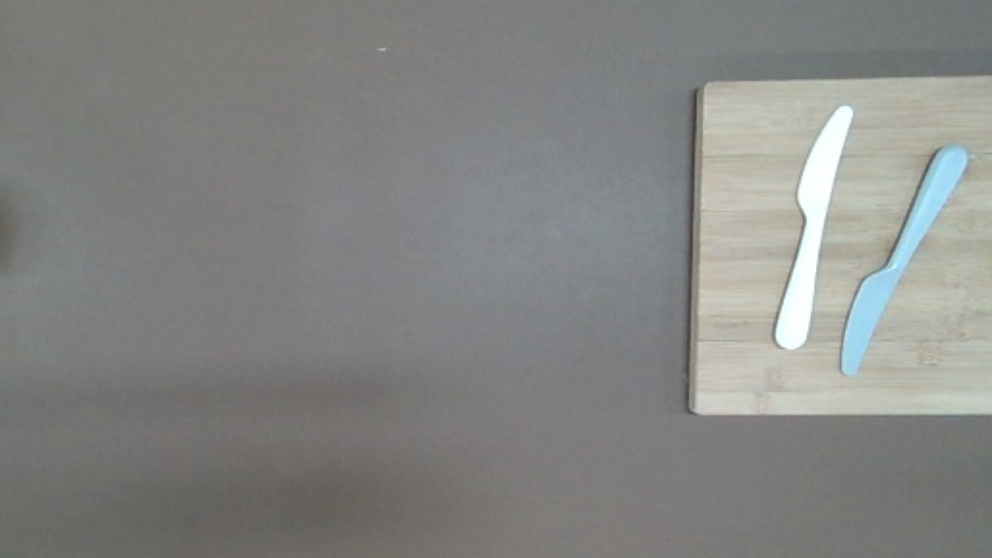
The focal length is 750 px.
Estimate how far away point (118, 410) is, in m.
0.58
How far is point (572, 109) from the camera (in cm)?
54.2
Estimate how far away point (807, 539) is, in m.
0.57
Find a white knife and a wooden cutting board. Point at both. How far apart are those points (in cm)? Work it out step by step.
White knife: at (819, 178), depth ≈ 52.4 cm
Wooden cutting board: at (950, 342), depth ≈ 53.4 cm
Gap in the image plane ≈ 15.3 cm
Depth gap = 53.4 − 52.4 = 1.0 cm
Distance = √(gap in the image plane² + depth gap²) = √(15.3² + 1.0²) = 15.3 cm
